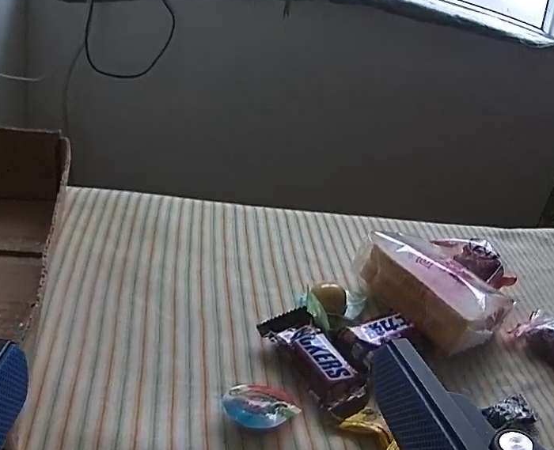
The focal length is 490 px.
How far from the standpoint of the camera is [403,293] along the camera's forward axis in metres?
0.335

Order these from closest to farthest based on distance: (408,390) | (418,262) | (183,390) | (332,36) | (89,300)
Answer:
(408,390), (183,390), (89,300), (418,262), (332,36)

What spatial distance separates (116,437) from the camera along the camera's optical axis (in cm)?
22.1

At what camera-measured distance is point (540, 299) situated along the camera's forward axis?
0.414m

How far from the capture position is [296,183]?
2.866 feet

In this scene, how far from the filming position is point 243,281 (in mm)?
355

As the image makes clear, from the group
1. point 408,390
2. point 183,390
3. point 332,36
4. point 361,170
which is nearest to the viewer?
point 408,390

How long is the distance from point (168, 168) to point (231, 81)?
18.7 cm

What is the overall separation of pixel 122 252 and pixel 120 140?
0.483 m

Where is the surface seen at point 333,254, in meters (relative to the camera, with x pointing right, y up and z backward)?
(0.048, -0.025, -0.410)

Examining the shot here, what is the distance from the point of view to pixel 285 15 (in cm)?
72.1

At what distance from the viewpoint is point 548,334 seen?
1.109 feet

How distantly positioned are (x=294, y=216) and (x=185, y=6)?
1.435ft

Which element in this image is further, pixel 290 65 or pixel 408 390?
pixel 290 65

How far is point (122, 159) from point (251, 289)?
53.7 cm

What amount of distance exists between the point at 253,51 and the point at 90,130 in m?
0.302

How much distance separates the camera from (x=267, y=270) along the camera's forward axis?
1.220 ft

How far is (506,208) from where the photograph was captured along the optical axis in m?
0.997

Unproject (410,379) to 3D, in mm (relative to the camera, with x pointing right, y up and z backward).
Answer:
(29, -32, -97)

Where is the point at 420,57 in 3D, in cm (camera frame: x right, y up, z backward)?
(25.7, 28.6, -78.8)

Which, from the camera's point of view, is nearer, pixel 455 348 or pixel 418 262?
pixel 455 348

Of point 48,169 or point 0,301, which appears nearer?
point 0,301

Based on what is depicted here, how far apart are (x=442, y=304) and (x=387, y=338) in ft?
0.156
